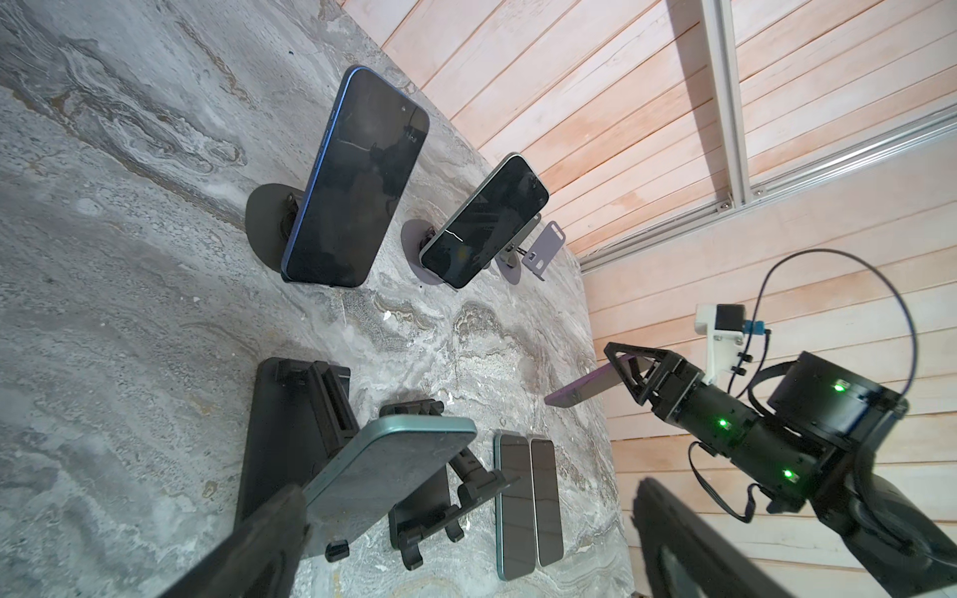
Query: Looking at the purple phone at (590, 385), would the teal phone at (394, 465) have to come closer to the camera or go farther from it to end up there?
Result: Farther.
Query: Against the purple phone at (590, 385), is the teal phone at (394, 465) positioned right or left in this shot?
Result: Left.
